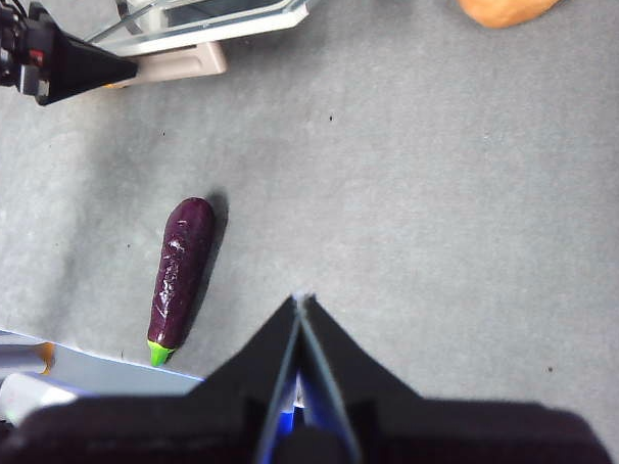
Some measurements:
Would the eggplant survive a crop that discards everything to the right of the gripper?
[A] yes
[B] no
[A]

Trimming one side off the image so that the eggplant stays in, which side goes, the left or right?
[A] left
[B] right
[B]

